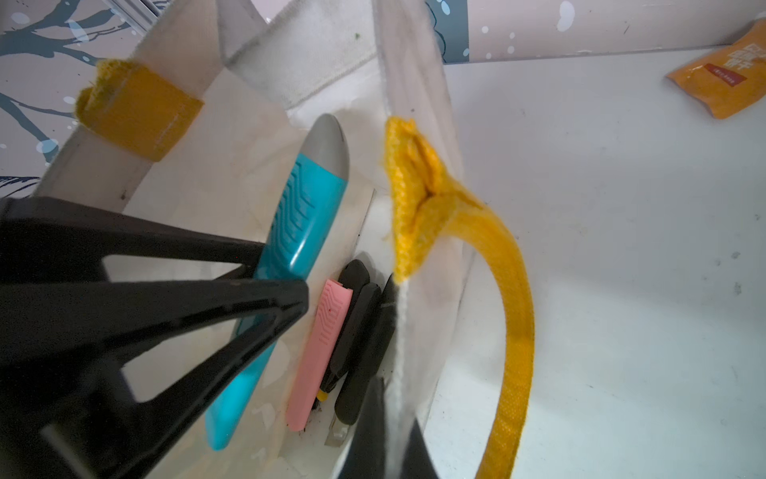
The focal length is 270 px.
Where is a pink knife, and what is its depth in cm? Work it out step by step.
Pixel: (319, 353)
Endpoints: (291, 430), (340, 284)
Span in the image = sqrt((340 - 291)^2 + (430 - 284)^2) = 154 px
True span: about 13.9 cm
Depth = focal length * true span / span in the image = 270 * 13.9 / 154 = 24.4 cm
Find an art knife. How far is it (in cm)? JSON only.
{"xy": [298, 232], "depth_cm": 10.3}
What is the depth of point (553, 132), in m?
0.292
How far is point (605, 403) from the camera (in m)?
0.206
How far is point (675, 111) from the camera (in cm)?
25.5
